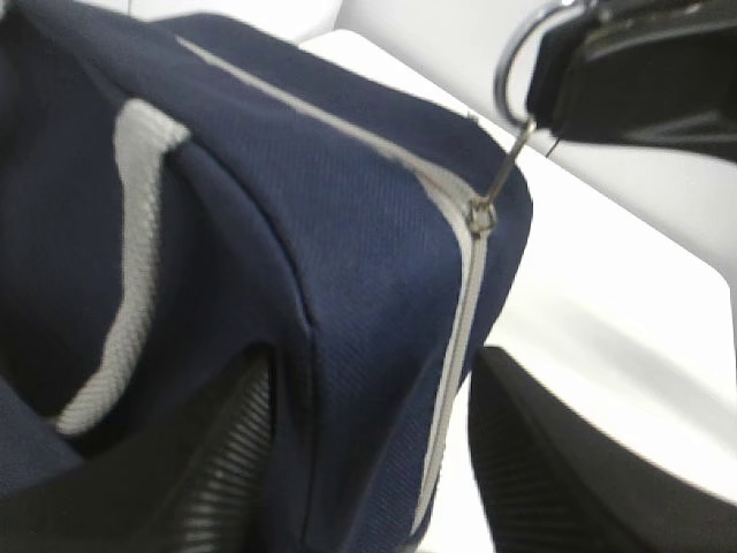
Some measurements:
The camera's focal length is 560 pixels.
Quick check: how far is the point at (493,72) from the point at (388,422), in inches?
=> approx. 27.0 in
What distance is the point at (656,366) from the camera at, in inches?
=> approx. 20.8 in
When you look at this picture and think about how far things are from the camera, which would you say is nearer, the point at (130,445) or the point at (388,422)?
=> the point at (130,445)
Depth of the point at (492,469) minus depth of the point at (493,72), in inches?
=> approx. -25.0 in
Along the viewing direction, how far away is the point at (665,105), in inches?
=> approx. 5.3 in
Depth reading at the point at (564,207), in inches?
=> approx. 26.3 in
